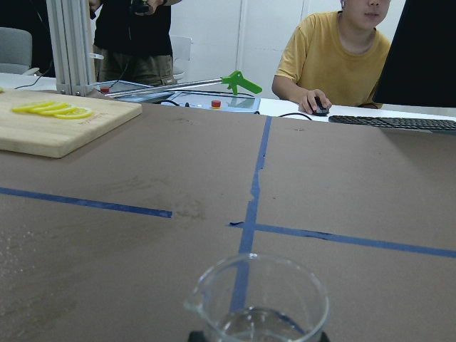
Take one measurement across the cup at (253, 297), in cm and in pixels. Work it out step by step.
True size ≈ 8.9 cm
Endpoints: (188, 297), (327, 297)
Size in the image = 327 - 188 = 139 px
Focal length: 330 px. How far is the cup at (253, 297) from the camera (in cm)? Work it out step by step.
Depth = focal length * true size / size in the image = 330 * 8.9 / 139 = 21.1 cm
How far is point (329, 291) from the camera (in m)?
0.228
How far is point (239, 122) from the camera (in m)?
0.597
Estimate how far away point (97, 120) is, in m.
0.490
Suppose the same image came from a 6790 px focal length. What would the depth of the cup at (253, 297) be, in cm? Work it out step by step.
Depth = focal length * true size / size in the image = 6790 * 8.9 / 139 = 434.8 cm
